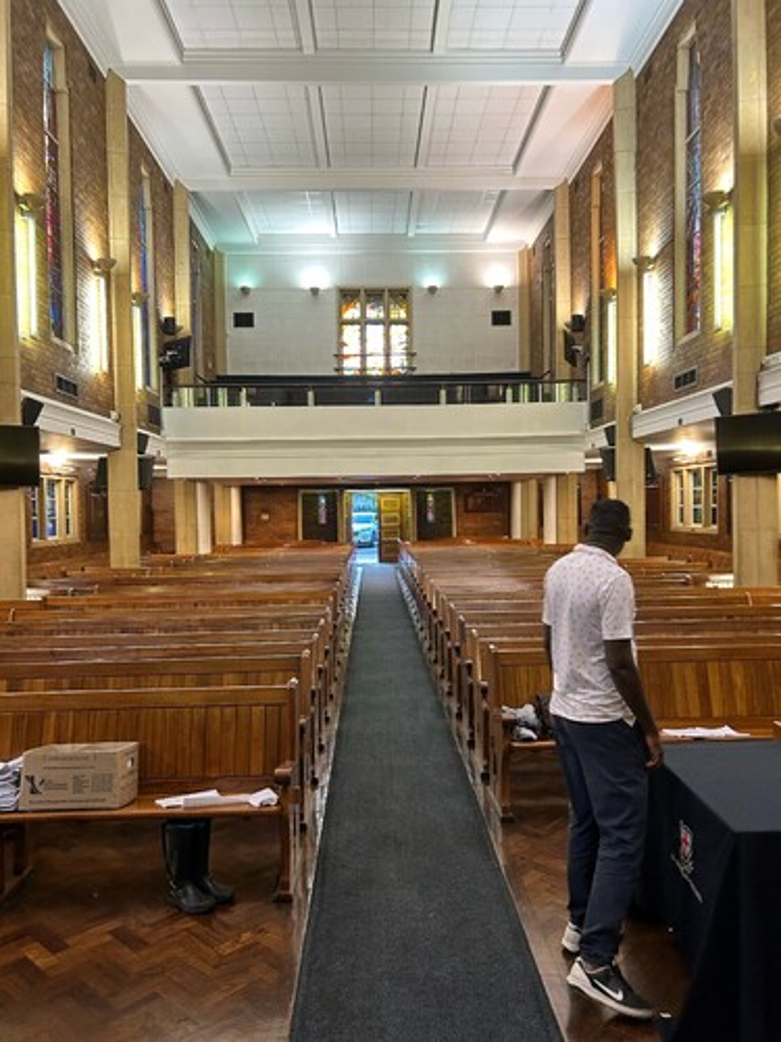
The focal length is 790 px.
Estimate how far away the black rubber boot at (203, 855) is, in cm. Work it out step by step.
Endpoints: (197, 820), (225, 906)
Actual size ≈ 37.3 cm
Apparent size = sqrt((225 - 197)^2 + (906 - 820)^2) = 90 px
Distance from the camera = focal length * actual size / apparent size = 790 * 37.3 / 90 = 327.4 cm
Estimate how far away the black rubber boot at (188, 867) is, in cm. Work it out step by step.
Endpoints: (183, 820), (193, 914)
Actual size ≈ 38.5 cm
Apparent size = sqrt((193 - 183)^2 + (914 - 820)^2) = 95 px
Distance from the camera = focal length * actual size / apparent size = 790 * 38.5 / 95 = 320.2 cm
